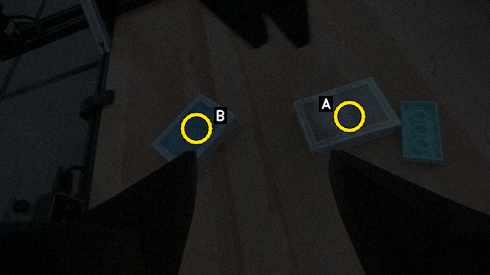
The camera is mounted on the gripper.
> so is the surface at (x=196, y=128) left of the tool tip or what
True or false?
true
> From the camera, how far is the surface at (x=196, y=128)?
Close to 14 inches.
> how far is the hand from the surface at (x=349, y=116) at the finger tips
9 inches away.
